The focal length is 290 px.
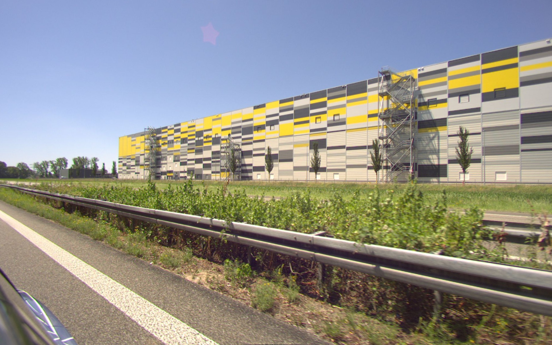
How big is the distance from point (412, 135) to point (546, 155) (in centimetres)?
2478

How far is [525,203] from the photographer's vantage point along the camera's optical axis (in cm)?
2045

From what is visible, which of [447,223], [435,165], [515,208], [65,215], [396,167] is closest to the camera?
[447,223]

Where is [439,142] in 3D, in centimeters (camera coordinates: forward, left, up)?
(6743, -3950, 672)

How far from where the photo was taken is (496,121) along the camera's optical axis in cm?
6050

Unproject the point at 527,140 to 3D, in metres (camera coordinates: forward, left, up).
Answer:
(57.23, -51.02, 5.97)

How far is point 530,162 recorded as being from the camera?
2240 inches

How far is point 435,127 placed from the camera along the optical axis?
68.1 m

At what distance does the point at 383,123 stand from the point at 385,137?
16.3 ft

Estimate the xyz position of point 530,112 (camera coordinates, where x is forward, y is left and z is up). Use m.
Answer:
(57.10, -51.39, 11.40)

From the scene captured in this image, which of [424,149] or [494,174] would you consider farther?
[424,149]

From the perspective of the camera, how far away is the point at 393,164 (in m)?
70.5

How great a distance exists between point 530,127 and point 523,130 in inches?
39.6

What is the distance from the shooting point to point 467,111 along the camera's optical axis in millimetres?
64157

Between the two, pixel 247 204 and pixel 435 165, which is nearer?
pixel 247 204

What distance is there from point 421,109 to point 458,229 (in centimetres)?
7740

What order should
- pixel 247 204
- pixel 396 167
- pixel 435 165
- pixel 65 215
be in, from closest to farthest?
pixel 247 204, pixel 65 215, pixel 435 165, pixel 396 167

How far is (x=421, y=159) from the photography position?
69.9 meters

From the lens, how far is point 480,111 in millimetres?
62459

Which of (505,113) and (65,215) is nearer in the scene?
(65,215)

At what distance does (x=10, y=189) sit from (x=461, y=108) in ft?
257

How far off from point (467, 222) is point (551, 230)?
1161mm

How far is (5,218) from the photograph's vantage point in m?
10.4
